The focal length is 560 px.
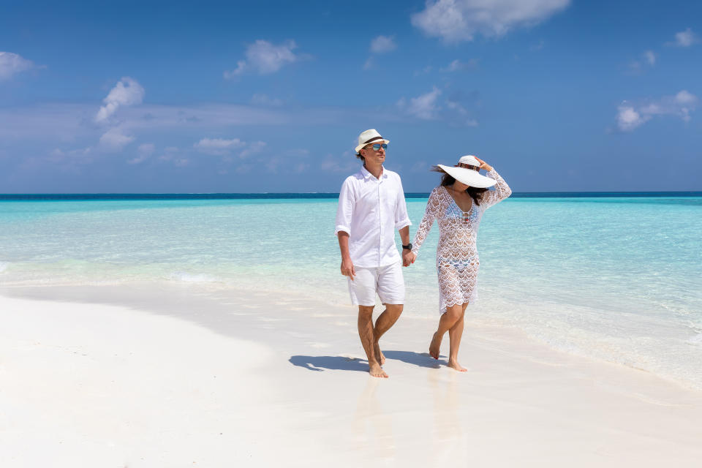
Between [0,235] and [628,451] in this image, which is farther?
[0,235]

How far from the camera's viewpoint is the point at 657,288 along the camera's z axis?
25.9 ft

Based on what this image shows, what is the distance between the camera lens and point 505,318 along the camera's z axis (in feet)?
21.1

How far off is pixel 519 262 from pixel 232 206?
38.6 meters

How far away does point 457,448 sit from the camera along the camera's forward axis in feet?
9.95

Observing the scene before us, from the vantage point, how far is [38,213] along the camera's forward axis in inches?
1321

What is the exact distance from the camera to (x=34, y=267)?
1041cm

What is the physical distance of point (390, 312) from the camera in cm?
429

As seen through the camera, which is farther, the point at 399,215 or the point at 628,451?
the point at 399,215

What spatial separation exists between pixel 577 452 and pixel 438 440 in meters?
0.73

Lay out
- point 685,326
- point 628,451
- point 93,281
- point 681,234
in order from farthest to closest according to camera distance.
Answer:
point 681,234
point 93,281
point 685,326
point 628,451

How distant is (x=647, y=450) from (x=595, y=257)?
8804 mm

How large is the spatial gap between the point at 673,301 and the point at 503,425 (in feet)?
15.9

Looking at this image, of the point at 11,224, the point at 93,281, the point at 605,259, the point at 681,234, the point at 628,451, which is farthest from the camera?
the point at 11,224

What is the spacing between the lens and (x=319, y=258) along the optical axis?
37.6 ft

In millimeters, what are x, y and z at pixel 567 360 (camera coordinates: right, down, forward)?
(1859, 1088, 4824)

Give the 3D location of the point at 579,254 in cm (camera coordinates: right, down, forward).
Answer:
(474, 42, 1166)

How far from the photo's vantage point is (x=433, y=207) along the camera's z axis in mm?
4438

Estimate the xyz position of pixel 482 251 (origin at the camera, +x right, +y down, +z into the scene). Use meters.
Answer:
(2.94, 0.39, 12.61)

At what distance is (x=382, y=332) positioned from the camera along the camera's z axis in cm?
444

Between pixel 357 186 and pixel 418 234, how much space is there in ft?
2.27

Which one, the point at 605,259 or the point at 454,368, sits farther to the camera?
the point at 605,259

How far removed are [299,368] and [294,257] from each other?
7.11 meters
